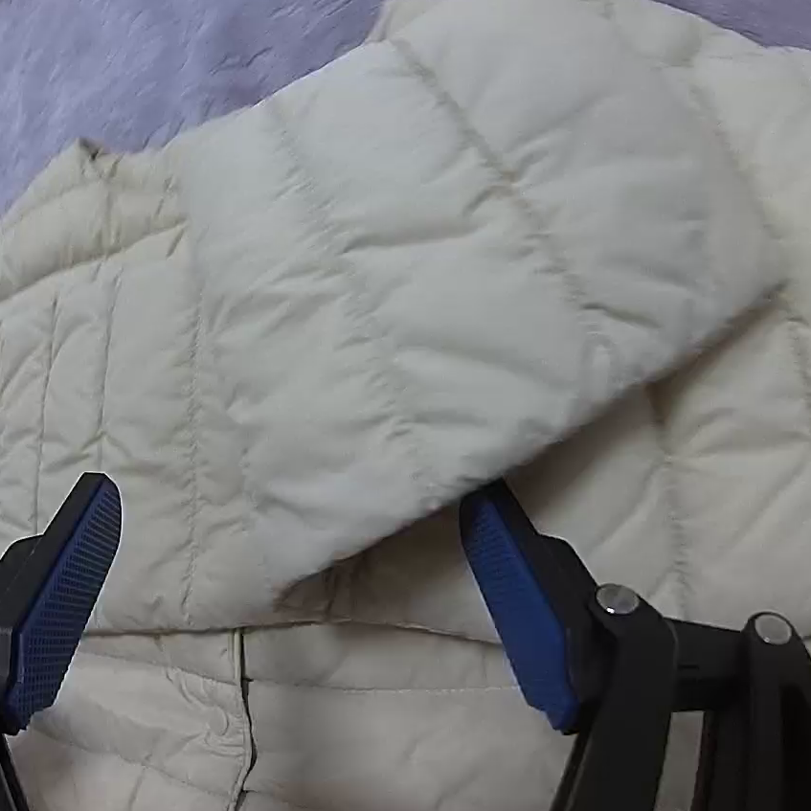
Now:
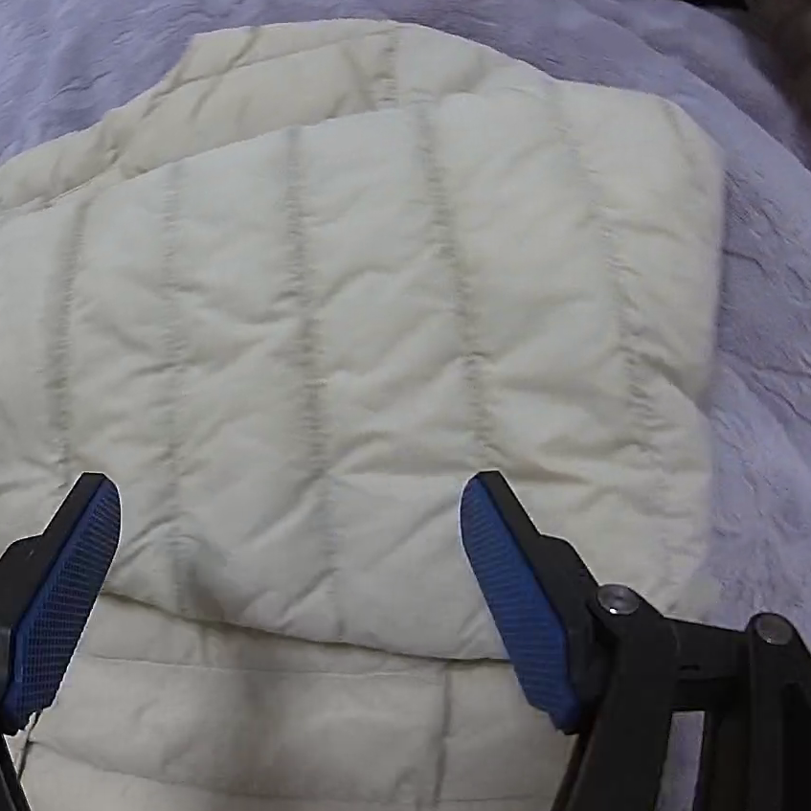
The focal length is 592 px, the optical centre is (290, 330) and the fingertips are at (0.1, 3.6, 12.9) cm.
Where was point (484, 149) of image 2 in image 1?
[759, 112]
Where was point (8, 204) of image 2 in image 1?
[180, 183]
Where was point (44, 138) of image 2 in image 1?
[209, 115]
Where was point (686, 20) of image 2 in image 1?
out of view
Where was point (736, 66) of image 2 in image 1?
out of view
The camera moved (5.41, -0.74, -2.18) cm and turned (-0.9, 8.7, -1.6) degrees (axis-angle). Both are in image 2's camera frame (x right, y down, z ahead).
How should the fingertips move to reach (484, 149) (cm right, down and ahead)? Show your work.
Same point in image 1: (759, 112)
Lens distortion: too large to triangulate
Depth: about 15.2 cm
Right of the camera: about 5.4 cm
Down from the camera: about -5.0 cm
From the fingertips = (right, down, depth) - fingertips = (5.4, -5.0, 15.2) - (0.1, 3.6, 12.9) = (5.3, -8.6, 2.3) cm
If I closed now, would that point be between the fingertips? no
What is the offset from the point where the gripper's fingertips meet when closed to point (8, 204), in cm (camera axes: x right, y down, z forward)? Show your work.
Same point in image 1: (180, 183)
Lens distortion: too large to triangulate
Depth: about 25.9 cm
Right of the camera: about -13.7 cm
Down from the camera: about -6.1 cm
From the fingertips = (right, down, depth) - fingertips = (-13.7, -6.1, 25.9) - (0.1, 3.6, 12.9) = (-13.8, -9.7, 13.0) cm
If I closed now, would that point be between the fingertips? no
